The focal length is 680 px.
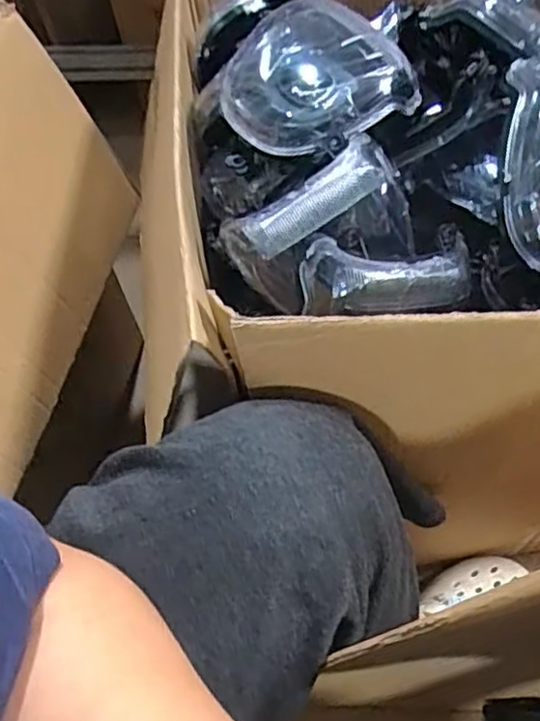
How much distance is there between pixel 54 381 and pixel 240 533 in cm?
33.2

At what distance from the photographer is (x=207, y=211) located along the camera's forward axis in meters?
0.605

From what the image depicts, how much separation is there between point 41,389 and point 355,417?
31.1cm

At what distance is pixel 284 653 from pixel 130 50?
108.5 cm

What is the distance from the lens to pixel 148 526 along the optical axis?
38.5 cm

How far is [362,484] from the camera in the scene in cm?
41.6

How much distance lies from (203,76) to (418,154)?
0.689ft

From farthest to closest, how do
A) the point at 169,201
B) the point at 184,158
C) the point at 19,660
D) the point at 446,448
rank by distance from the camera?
the point at 169,201, the point at 184,158, the point at 446,448, the point at 19,660

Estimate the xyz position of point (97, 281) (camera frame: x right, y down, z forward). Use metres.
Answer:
(-0.171, -0.076, 0.709)

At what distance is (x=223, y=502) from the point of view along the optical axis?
0.384 meters

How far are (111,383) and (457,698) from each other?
1.701ft

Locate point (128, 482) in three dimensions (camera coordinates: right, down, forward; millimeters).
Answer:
(-85, 77, 420)

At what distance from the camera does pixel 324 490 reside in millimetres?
395

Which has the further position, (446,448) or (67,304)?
(67,304)

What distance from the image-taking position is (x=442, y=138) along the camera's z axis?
541 millimetres

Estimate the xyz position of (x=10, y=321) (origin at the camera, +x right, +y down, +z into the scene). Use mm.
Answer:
(-220, -31, 608)

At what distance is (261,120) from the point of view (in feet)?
1.718

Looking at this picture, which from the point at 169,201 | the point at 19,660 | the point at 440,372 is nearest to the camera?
the point at 19,660

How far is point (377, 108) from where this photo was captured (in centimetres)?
51.4

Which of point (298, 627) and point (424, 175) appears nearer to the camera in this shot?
point (298, 627)

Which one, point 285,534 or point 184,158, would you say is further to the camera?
point 184,158

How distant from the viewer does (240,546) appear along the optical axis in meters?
0.378

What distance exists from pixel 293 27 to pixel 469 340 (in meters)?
0.283
